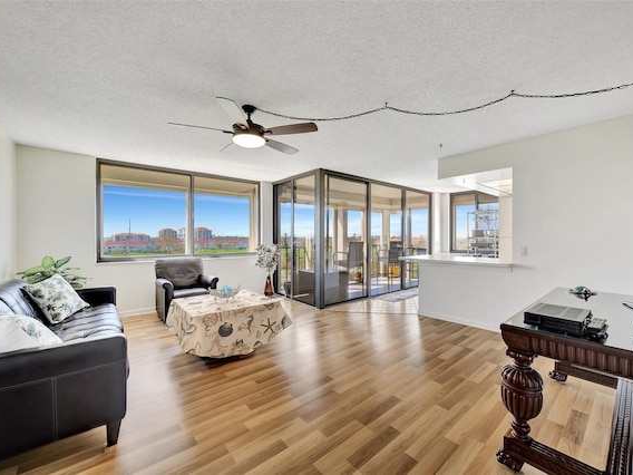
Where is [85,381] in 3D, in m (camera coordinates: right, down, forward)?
(-1.35, 0.85, 1.72)

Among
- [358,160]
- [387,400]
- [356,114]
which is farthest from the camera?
[358,160]

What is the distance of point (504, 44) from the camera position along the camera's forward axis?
5.69 ft

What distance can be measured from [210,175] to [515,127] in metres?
4.97

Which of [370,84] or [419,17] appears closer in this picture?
[419,17]

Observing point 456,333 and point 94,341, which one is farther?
point 456,333

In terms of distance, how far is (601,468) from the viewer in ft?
4.85

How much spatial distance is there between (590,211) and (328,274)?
375 centimetres

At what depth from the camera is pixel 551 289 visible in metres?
3.25

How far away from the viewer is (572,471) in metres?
1.35

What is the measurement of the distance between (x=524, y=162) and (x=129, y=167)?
5.92 meters

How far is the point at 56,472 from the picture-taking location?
1599 millimetres

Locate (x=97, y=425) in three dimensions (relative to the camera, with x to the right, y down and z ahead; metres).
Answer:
(-1.31, 1.12, 1.75)

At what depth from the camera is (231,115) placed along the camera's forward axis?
2306 millimetres

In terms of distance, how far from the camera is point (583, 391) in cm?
222

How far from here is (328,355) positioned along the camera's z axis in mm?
3042

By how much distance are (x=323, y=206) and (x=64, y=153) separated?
397 cm

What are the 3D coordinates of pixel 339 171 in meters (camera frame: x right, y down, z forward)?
(0.44, -1.24, 5.29)

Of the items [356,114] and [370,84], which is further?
[356,114]

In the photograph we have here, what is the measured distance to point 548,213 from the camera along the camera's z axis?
130 inches

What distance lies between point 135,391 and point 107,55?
8.31 ft

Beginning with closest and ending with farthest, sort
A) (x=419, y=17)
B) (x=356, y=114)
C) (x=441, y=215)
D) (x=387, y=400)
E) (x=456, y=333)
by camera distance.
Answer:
(x=419, y=17) < (x=387, y=400) < (x=356, y=114) < (x=456, y=333) < (x=441, y=215)

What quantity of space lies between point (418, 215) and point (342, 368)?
5.46 meters
